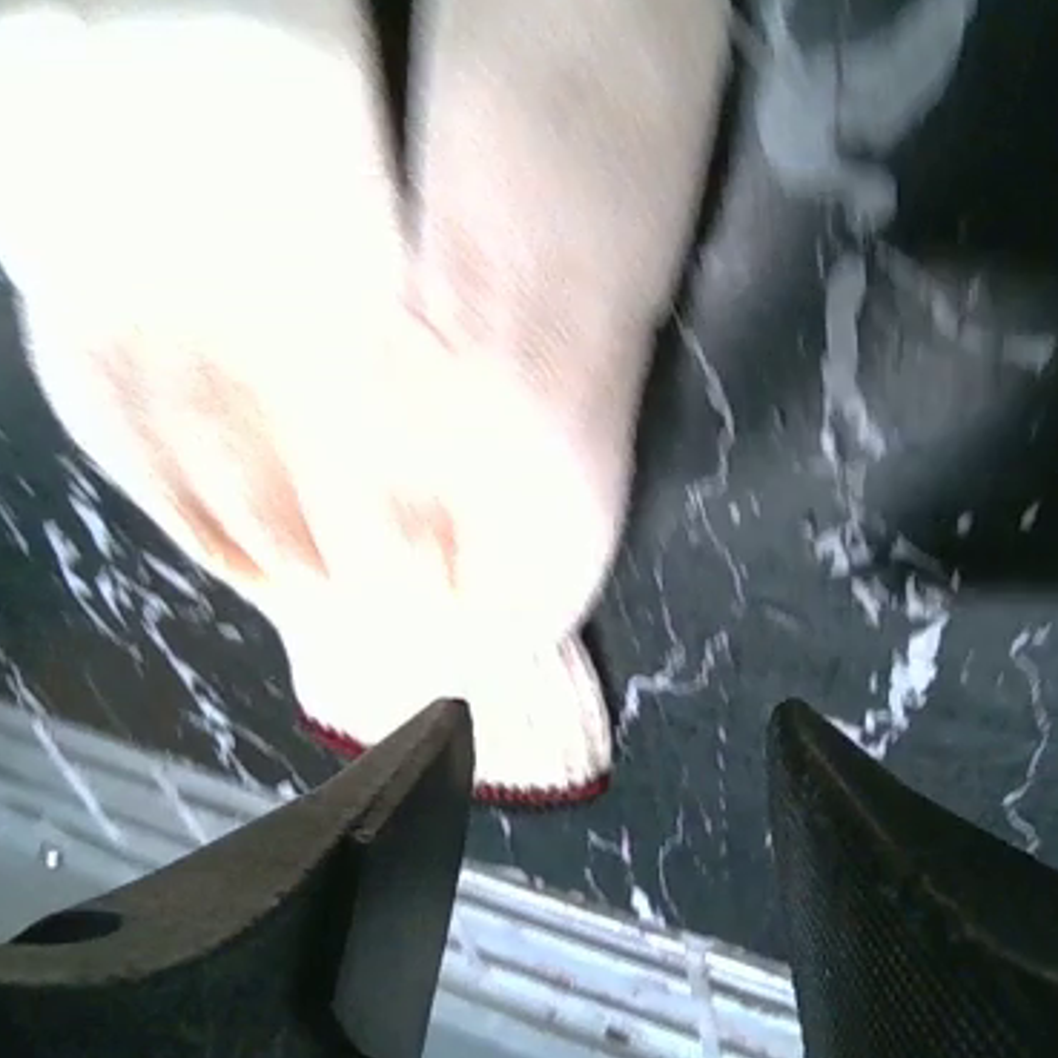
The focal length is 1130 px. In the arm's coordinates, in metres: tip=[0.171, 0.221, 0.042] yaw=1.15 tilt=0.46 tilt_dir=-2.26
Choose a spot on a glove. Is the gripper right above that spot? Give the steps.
Glove: pixel (359, 385)
Going straight down, the gripper lands at: (711, 583)
Gap right in the picture ≈ -0.050 m
Gap up in the picture ≈ 0.027 m
Picture right, in the arm's axes = (cos(yaw), sin(yaw)) = (cos(1.15), sin(1.15)) = (0.408, 0.913)
Picture up, in the arm's axes = (-sin(yaw), cos(yaw)) = (-0.913, 0.408)
Move = gap right × picture right + gap up × picture up = -0.050 × (0.408, 0.913) + 0.027 × (-0.913, 0.408) = (-0.045, -0.035) m
Goal = tip + move = (0.171, 0.221) + (-0.045, -0.035) = (0.126, 0.186) m
Length of the move = √((-0.045)² + (-0.035)²) = 0.057 m
Lined up (within 0.02 m)? 0.057 ≥ 0.02, so no
